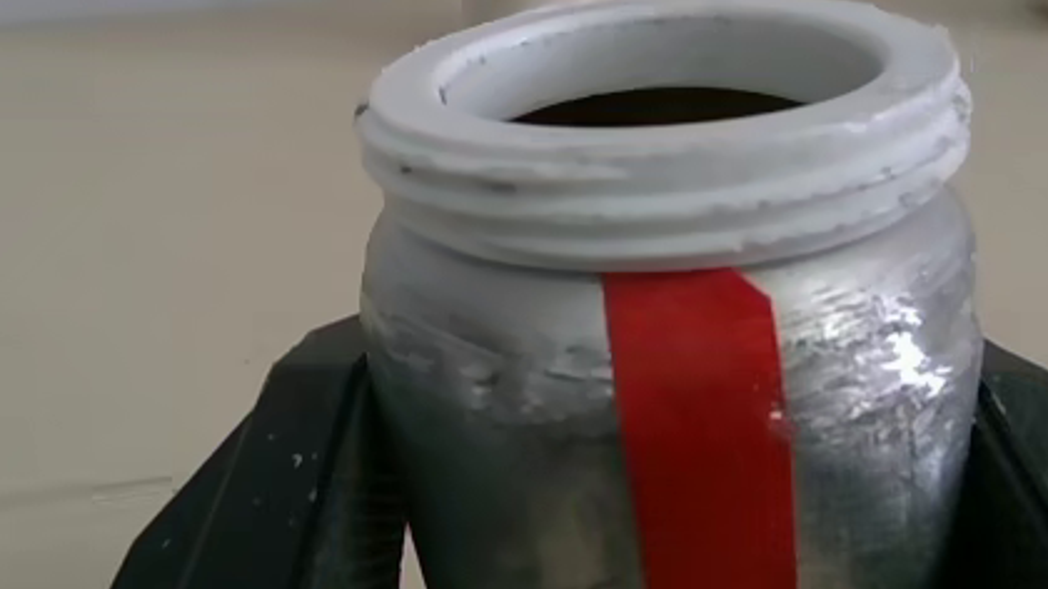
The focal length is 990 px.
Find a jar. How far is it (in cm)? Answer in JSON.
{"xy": [689, 185], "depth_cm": 5.8}
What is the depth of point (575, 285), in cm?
6.1
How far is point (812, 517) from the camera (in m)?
0.062
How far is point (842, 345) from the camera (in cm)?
6.0
